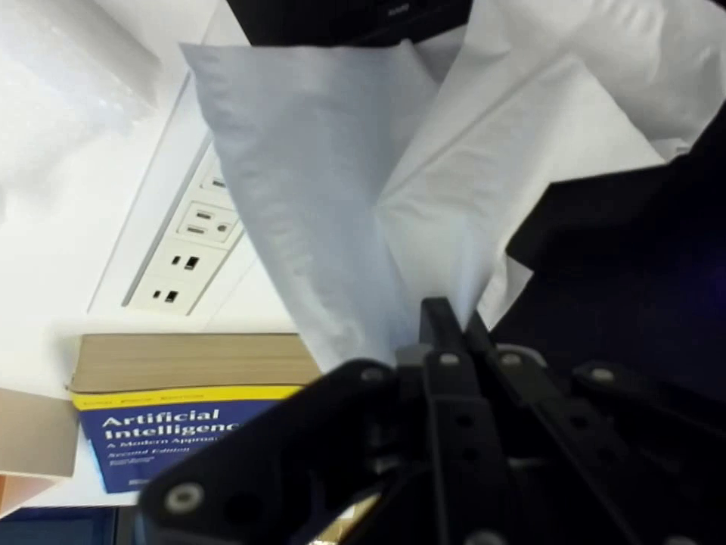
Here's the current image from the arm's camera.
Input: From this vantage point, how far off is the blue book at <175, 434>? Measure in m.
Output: 0.432m
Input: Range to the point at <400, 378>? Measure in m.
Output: 0.128m
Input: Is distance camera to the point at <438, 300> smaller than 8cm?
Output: no
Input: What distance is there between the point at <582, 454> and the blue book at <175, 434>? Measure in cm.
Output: 40.0cm
